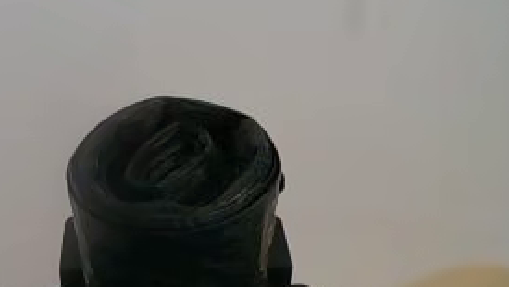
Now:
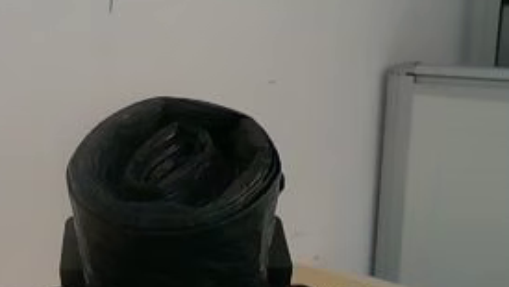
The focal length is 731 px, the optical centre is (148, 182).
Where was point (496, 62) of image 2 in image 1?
out of view
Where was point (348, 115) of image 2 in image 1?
out of view
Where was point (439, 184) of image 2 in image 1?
out of view
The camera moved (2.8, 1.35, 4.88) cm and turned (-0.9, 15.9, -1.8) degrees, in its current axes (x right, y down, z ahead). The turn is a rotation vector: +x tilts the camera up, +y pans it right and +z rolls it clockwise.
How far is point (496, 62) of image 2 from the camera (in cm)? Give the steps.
In image 1: out of view, so can't triangulate
Estimated depth ≈ 124.4 cm
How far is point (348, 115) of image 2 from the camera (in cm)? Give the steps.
In image 1: out of view, so can't triangulate
Estimated depth ≈ 95.4 cm
